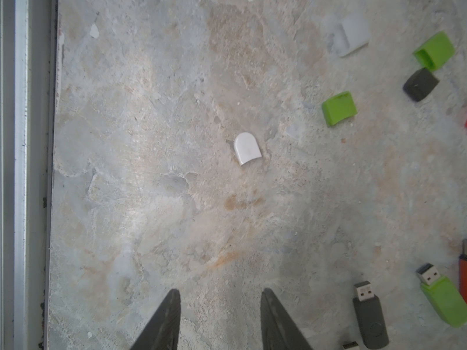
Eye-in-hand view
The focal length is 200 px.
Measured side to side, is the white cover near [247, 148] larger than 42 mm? no
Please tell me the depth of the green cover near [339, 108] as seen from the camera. 143 mm or so.
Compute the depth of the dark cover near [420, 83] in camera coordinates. Its depth is about 142 mm.
